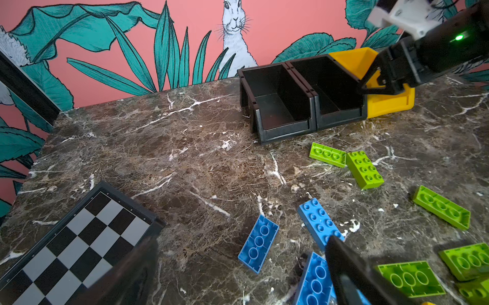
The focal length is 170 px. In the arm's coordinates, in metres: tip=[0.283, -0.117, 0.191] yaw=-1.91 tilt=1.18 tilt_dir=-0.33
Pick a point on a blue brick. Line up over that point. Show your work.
Blue brick: at (258, 243)
Going straight down, the gripper lands at: (241, 281)
Offset right in the picture: about 0.026 m
Offset up in the picture: about 0.041 m
Picture right, in the arm's axes = (cos(yaw), sin(yaw)) = (cos(-1.91), sin(-1.91)) = (-0.333, -0.943)
Picture up, in the arm's axes = (-sin(yaw), cos(yaw)) = (0.943, -0.333)
Move = offset right * picture right + offset up * picture up = 0.026 * (-0.333, -0.943) + 0.041 * (0.943, -0.333) = (0.030, -0.038) m
New position = tip + move = (0.283, -0.117) + (0.030, -0.038) = (0.313, -0.155) m
Distance to move = sqrt(0.030^2 + (-0.038)^2) = 0.048 m
Lined up before the move (within 0.02 m)? 0.048 >= 0.02, so no
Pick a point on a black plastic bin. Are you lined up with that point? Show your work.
Black plastic bin: at (277, 100)
Going straight down, the gripper lands at: (241, 281)
Offset right in the picture: about 0.101 m
Offset up in the picture: about 0.361 m
Picture right, in the arm's axes = (cos(yaw), sin(yaw)) = (cos(-1.91), sin(-1.91)) = (-0.333, -0.943)
Picture up, in the arm's axes = (-sin(yaw), cos(yaw)) = (0.943, -0.333)
Move = offset right * picture right + offset up * picture up = 0.101 * (-0.333, -0.943) + 0.361 * (0.943, -0.333) = (0.307, -0.215) m
New position = tip + move = (0.283, -0.117) + (0.307, -0.215) = (0.590, -0.332) m
Distance to move = sqrt(0.307^2 + (-0.215)^2) = 0.375 m
Lined up (within 0.02 m)? 0.375 >= 0.02, so no
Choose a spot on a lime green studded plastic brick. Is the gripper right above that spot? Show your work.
Lime green studded plastic brick: at (411, 276)
Going straight down, the gripper lands at: (241, 281)
Offset right in the picture: about 0.210 m
Offset up in the picture: about 0.001 m
Picture right, in the arm's axes = (cos(yaw), sin(yaw)) = (cos(-1.91), sin(-1.91)) = (-0.333, -0.943)
Picture up, in the arm's axes = (-sin(yaw), cos(yaw)) = (0.943, -0.333)
Move = offset right * picture right + offset up * picture up = 0.210 * (-0.333, -0.943) + 0.001 * (0.943, -0.333) = (-0.069, -0.198) m
New position = tip + move = (0.283, -0.117) + (-0.069, -0.198) = (0.214, -0.315) m
Distance to move = sqrt((-0.069)^2 + (-0.198)^2) = 0.210 m
Lined up (within 0.02 m)? 0.210 >= 0.02, so no
